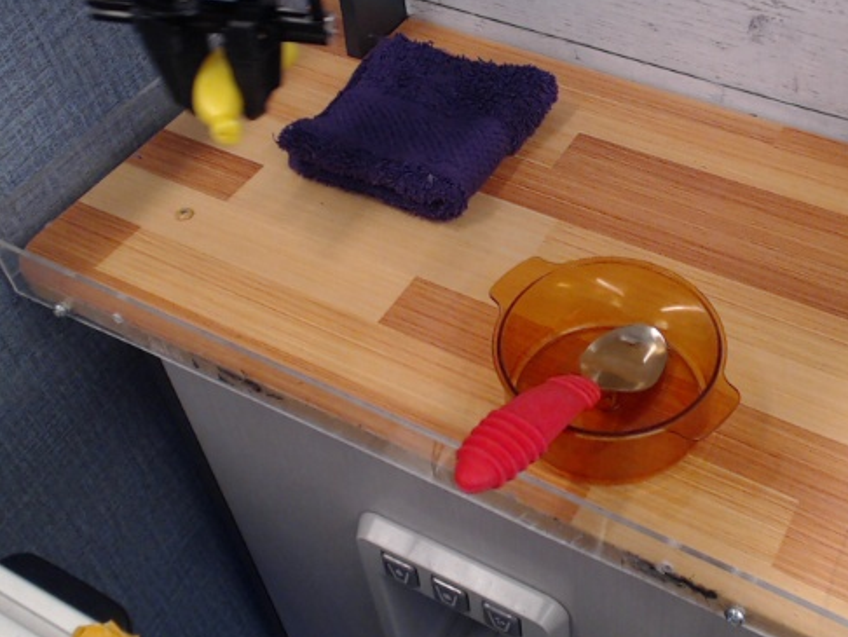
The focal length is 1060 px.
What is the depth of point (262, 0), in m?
0.42
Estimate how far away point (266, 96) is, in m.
0.45
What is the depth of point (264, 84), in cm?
44.0
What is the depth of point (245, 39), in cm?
42.2
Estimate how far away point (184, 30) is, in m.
0.43
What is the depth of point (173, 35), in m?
0.43
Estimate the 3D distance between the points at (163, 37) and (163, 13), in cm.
1.0
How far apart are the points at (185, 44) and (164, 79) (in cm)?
1.7
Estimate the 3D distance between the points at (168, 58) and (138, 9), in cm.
2.3
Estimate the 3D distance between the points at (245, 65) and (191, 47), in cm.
3.4
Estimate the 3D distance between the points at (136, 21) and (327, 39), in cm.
7.5
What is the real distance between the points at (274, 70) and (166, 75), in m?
0.04
